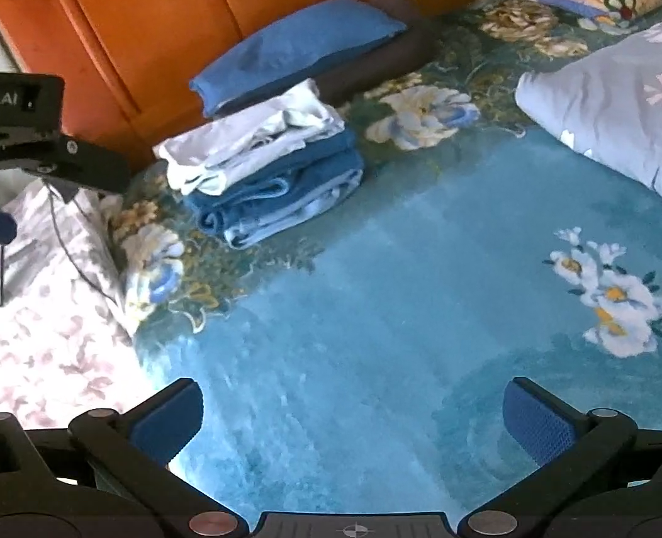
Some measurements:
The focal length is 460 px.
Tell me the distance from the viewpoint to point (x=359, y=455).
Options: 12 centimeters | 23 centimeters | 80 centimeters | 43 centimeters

43 centimeters

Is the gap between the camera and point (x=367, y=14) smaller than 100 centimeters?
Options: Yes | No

Yes

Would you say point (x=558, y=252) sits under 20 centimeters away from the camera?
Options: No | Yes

No

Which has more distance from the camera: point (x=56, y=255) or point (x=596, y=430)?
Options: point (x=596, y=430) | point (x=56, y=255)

point (x=56, y=255)

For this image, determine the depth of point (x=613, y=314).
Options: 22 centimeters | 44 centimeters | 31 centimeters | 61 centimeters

44 centimeters

